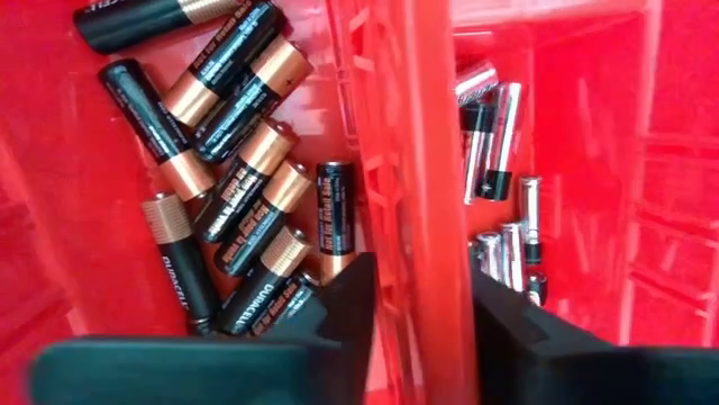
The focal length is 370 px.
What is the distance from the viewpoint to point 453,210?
0.204ft

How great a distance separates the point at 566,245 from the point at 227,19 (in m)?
0.163

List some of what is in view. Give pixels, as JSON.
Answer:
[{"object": "thin red wall", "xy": [396, 146]}]

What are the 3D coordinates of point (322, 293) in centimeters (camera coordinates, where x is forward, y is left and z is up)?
(7.7, 0.8, -1.8)

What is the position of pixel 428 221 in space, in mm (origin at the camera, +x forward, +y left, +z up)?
(62, -11, -2)

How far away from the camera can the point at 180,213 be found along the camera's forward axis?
0.142 meters

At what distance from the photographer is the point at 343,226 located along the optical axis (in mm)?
140

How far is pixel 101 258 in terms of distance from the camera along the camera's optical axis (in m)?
0.122

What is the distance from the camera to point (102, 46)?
12.6 centimetres

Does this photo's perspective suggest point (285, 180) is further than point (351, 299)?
Yes

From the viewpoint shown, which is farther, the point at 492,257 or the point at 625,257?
the point at 492,257

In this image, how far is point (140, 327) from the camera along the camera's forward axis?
13.2cm

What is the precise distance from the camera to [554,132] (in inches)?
5.92

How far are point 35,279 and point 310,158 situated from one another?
9.4cm

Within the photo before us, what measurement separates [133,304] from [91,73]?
82 mm

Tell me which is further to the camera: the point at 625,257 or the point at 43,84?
the point at 625,257

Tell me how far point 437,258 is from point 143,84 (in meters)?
0.125

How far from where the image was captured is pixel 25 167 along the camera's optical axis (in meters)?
0.102
